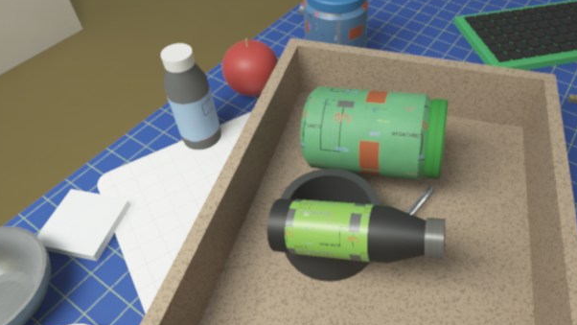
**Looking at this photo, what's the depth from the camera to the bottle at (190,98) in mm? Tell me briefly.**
Roughly 465 mm from the viewpoint.

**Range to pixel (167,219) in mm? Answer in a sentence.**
The depth is 466 mm.

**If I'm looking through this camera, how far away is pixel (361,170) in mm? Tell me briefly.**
Approximately 417 mm.

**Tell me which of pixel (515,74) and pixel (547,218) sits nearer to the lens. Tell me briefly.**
Going with pixel (547,218).

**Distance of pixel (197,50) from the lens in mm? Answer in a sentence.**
Its depth is about 2246 mm.

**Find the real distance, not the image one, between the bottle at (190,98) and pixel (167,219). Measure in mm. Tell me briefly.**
About 125 mm apart.

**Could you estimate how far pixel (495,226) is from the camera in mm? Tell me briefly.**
Close to 428 mm.

